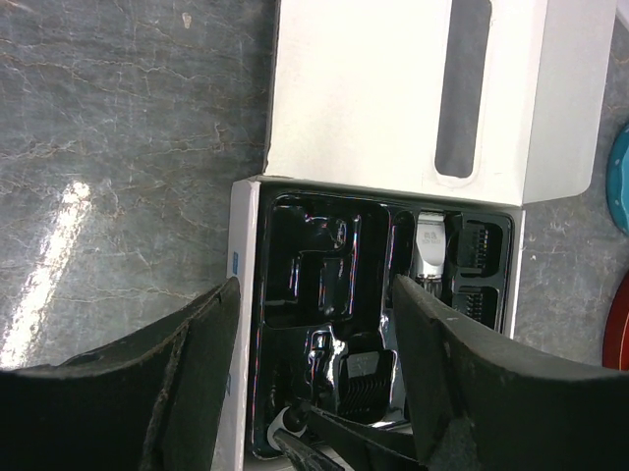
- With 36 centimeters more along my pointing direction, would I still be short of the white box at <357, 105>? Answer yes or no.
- no
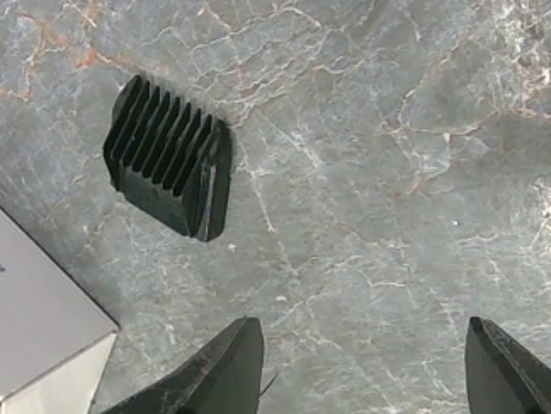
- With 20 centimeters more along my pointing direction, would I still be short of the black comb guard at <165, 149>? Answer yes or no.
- no
